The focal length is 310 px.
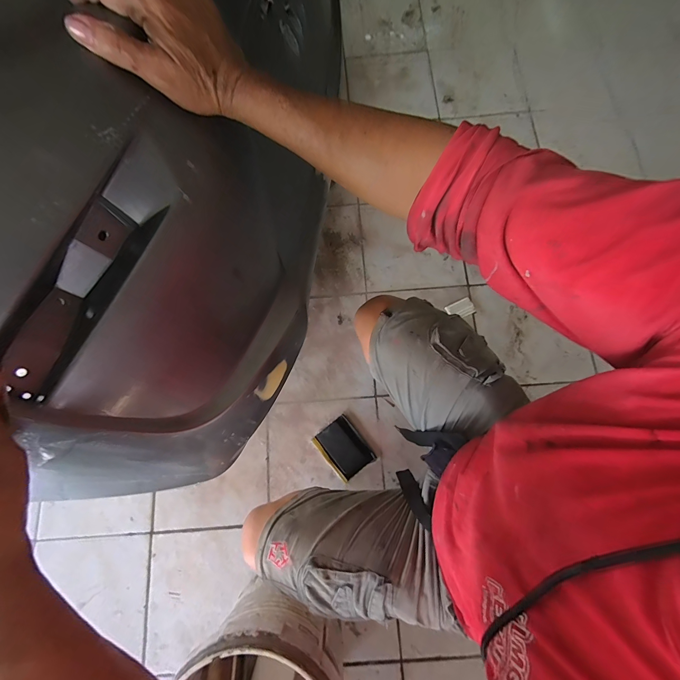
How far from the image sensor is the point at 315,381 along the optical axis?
866mm

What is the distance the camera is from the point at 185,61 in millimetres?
272

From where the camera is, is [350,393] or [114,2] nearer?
[114,2]

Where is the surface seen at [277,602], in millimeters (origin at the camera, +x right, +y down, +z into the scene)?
(-119, 500, 599)

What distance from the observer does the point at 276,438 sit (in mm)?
839

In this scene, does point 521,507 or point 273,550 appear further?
point 273,550

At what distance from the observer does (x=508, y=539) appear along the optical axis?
27.2 centimetres

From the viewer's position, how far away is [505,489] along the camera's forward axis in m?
0.31

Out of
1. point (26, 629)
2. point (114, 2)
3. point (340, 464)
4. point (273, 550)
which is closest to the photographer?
point (26, 629)

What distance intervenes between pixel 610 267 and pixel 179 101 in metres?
0.38

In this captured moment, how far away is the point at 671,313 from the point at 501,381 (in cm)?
35.8

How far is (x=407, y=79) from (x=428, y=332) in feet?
3.17

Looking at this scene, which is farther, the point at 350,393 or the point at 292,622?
the point at 350,393

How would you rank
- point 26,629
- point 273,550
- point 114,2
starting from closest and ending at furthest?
1. point 26,629
2. point 114,2
3. point 273,550

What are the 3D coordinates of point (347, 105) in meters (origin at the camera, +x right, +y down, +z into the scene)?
(0.007, -0.215, 0.289)

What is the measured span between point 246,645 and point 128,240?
58.6 centimetres

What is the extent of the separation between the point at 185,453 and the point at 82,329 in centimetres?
18.1

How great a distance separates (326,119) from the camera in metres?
0.28

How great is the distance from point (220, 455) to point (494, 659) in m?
0.36

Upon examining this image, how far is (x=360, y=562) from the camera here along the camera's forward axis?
488 mm

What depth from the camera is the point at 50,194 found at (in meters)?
0.24

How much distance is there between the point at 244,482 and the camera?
2.708 feet

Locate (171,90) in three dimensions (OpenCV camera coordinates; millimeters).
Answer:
(-150, -223, 281)
